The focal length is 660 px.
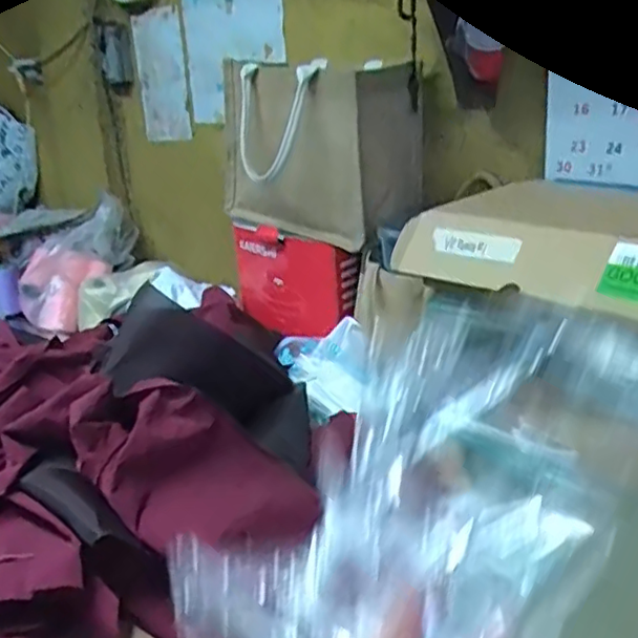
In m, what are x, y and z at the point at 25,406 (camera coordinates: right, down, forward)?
(-0.285, 0.085, 0.647)

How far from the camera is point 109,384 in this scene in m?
0.639

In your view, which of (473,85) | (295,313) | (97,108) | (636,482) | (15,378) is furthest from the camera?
(97,108)

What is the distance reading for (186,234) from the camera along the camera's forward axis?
147.2 cm

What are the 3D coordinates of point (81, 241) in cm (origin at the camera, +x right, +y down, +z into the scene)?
(-55.3, -17.9, 154.6)

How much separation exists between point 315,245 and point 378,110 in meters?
0.222

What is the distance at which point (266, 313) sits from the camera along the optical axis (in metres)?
1.151

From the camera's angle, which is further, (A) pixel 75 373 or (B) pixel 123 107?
(B) pixel 123 107

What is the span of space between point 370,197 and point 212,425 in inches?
16.36

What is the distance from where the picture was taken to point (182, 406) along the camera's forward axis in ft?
2.032

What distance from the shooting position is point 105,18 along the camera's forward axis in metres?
1.512

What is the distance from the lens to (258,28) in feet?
4.017

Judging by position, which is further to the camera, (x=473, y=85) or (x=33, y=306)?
(x=33, y=306)

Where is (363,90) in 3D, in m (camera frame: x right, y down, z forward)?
(0.056, -0.284, 0.828)

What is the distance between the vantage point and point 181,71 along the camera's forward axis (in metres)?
1.401

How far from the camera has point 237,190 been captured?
1089 mm

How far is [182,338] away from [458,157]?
1.581 ft

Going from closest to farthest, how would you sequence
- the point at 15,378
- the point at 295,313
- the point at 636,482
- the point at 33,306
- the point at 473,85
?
the point at 636,482 → the point at 15,378 → the point at 473,85 → the point at 295,313 → the point at 33,306

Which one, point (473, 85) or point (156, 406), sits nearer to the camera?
point (156, 406)

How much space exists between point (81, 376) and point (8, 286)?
959 millimetres

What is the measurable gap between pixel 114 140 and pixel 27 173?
0.584 m

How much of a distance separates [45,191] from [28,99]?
44.2cm

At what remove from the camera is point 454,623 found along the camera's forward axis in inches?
9.97
